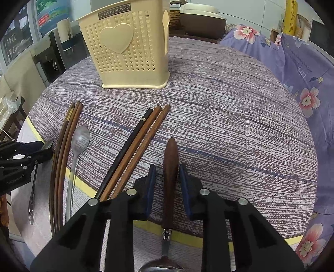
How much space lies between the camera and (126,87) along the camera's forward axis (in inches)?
8.48

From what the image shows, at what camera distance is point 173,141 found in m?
0.138

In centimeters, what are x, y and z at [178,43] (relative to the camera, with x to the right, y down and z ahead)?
(4.0, -33.2, 37.7)

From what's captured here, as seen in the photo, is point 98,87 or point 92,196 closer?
point 92,196

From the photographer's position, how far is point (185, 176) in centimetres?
9.5

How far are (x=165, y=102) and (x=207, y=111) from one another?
6.2 centimetres

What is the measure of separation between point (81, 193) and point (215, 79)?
0.926ft

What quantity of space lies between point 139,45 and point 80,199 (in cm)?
21.4

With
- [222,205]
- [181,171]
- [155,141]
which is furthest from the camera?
[155,141]

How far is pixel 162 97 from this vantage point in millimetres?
194

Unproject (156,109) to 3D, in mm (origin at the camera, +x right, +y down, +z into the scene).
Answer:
(-15, -36, 173)

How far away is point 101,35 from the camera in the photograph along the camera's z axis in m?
0.130

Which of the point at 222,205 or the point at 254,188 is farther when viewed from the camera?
the point at 254,188

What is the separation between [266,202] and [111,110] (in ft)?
0.793

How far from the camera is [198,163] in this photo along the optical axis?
0.432 feet

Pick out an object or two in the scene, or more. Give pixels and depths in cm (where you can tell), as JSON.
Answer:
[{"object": "spoon", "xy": [170, 177], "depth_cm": 11.6}, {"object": "purple flowered cloth", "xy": [296, 83]}]

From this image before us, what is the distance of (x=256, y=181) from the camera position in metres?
0.113

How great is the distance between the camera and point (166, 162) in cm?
12.7
